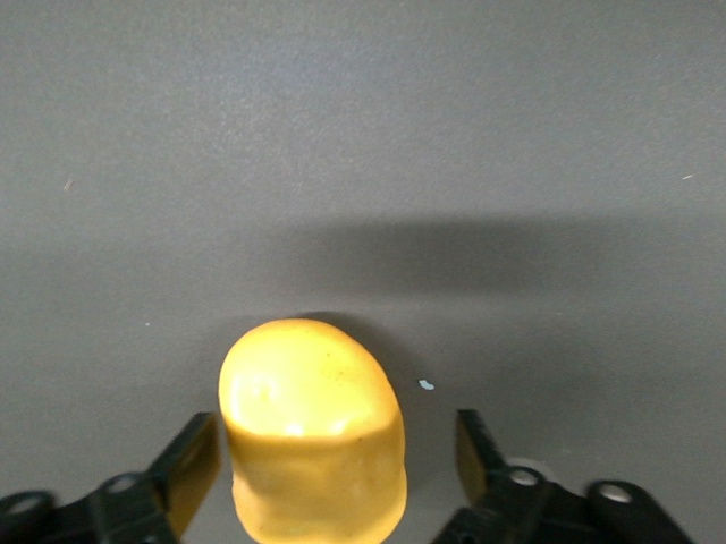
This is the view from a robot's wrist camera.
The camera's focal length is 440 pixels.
(1) For this image, is the potato at <312, 436> less than 20 cm away from the camera? True or false?
Solution: true
(2) depth of pixel <577, 451>
[centimeters] Round it.
Solution: The picture puts pixel <577, 451> at a depth of 19 cm.
(3) At what distance from the camera does pixel <587, 370> appear? [centimeters] Round it.
Solution: Pixel <587, 370> sits 18 cm from the camera.
(4) I'm trying to figure out if pixel <435, 30> or pixel <127, 375> is closer to the camera. Which?
Solution: Weighing pixel <435, 30> against pixel <127, 375> for camera distance, the nearer is pixel <435, 30>.
(5) what is distance of pixel <318, 375> to the camera
[centimeters] Round it.
Solution: Pixel <318, 375> lies at roughly 14 cm from the camera.
(6) Are the camera and pixel <697, 258> more than 8.6 cm apart? True or false?
Solution: true
(7) Is it more than 10 cm from the camera to pixel <13, 155>? True or false?
Solution: true
